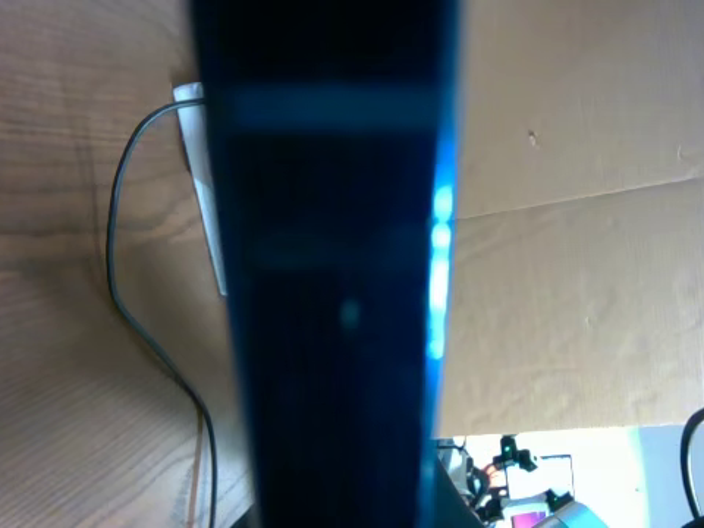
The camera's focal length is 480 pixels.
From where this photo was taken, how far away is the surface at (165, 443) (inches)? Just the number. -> 14.6
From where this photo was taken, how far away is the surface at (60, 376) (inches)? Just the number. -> 11.6
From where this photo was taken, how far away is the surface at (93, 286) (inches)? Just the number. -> 12.9
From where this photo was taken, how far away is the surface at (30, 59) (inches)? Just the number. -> 12.1
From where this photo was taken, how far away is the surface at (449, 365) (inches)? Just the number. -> 35.1
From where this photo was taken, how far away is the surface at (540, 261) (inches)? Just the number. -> 32.1
